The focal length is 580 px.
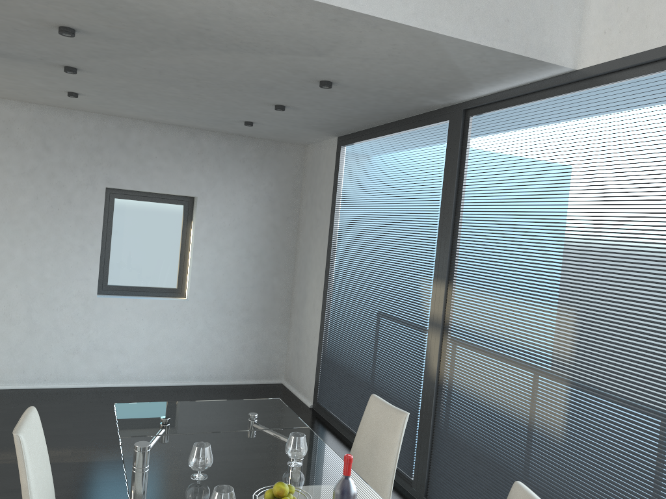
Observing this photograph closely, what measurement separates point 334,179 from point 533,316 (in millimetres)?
2991

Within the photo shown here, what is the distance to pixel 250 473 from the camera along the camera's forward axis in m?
2.39

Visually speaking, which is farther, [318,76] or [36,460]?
[318,76]

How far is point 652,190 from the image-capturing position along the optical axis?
2.51m

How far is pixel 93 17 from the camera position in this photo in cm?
280

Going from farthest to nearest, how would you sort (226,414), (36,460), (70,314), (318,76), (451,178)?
(70,314) → (451,178) → (318,76) → (226,414) → (36,460)

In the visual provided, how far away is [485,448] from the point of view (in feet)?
11.0

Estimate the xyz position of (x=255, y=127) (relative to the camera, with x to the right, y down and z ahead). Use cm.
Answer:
(-74, -118, 554)

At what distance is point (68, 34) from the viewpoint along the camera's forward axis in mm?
3025

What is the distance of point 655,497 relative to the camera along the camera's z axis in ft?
7.74

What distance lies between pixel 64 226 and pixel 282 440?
3812 millimetres

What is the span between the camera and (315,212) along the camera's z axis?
6.05 m

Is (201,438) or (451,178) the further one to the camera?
(451,178)

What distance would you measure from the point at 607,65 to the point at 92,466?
13.1 feet

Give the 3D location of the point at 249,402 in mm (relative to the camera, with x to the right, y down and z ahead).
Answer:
(-485, 889, 3346)

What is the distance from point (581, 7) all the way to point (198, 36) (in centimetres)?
194

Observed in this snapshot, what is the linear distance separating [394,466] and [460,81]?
2.13 metres

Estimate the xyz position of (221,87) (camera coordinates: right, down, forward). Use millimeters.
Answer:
(-779, -1133, 4026)

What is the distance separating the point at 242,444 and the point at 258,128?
11.9ft

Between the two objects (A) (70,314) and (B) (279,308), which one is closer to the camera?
(A) (70,314)

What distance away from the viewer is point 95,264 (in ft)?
18.7

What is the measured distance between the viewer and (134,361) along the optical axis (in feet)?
19.4

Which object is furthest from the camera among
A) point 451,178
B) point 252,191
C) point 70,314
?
point 252,191
